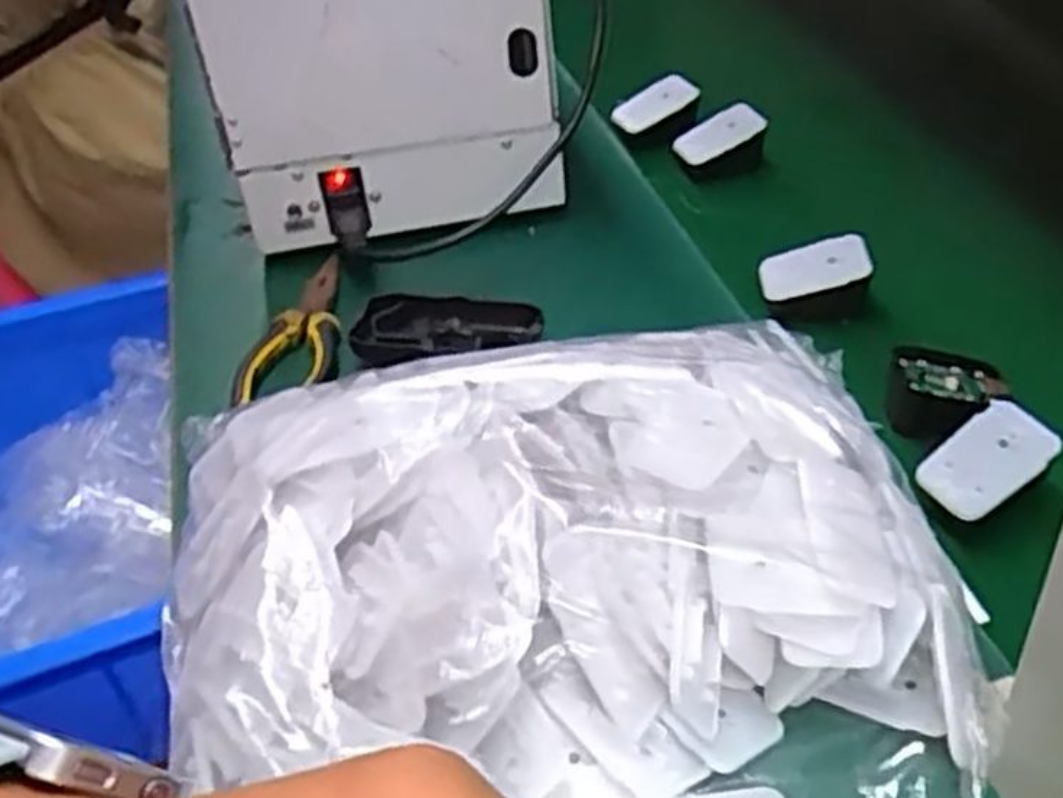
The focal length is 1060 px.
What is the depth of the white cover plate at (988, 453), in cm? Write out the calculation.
Opposite edges: (938, 505), (1038, 419)
Actual size ≈ 6.8 cm
Apparent size = √((1038 − 938)² + (505 − 419)²) = 132 px
Depth = focal length × actual size / apparent size = 1060 × 6.8 / 132 = 54.6 cm
